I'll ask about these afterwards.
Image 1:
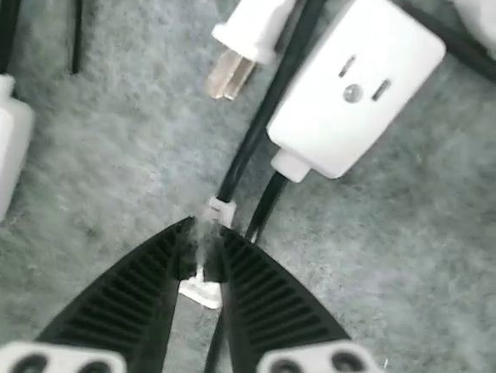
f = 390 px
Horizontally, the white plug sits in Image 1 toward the right.
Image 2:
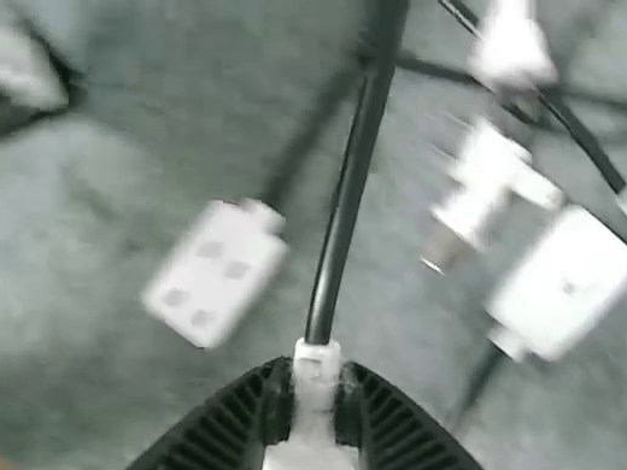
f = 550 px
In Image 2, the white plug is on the left.
